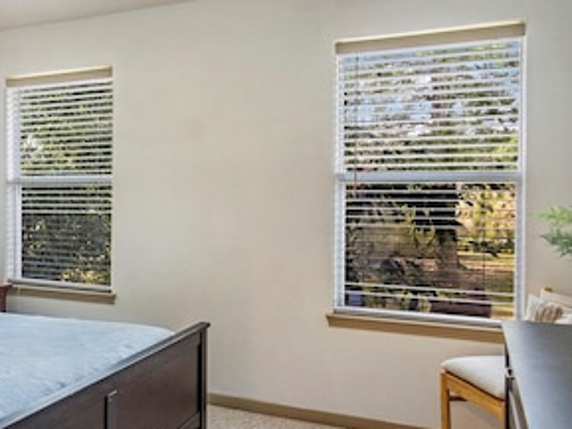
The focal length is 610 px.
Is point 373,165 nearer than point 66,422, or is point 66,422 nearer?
point 66,422

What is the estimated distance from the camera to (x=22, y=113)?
427 cm

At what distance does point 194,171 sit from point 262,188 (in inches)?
18.1

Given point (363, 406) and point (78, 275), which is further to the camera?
point (78, 275)

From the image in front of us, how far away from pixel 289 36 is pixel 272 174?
0.82 meters

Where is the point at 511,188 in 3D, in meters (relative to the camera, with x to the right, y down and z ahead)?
(1.12, -0.15, 3.39)

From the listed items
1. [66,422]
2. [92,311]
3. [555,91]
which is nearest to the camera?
[66,422]

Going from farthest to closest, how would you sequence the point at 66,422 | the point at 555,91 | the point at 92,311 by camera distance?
the point at 92,311 → the point at 555,91 → the point at 66,422

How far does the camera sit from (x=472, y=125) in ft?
11.2

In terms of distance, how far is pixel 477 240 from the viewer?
136 inches

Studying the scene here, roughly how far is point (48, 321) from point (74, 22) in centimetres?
219

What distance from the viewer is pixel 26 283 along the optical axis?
4.28m

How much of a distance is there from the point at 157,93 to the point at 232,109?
54cm

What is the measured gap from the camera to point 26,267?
4.35 meters

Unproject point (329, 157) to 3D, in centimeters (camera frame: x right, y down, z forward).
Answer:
(23, -33, 356)

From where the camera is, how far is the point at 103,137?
13.4 ft

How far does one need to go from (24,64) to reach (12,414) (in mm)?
3119

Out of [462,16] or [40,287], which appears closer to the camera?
[462,16]

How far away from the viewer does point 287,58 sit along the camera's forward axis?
3.60m

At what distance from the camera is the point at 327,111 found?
11.7 feet

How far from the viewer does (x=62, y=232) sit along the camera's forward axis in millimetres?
4239

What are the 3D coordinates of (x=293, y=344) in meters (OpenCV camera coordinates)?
(0.02, 0.74, 3.67)

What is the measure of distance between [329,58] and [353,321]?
148 cm
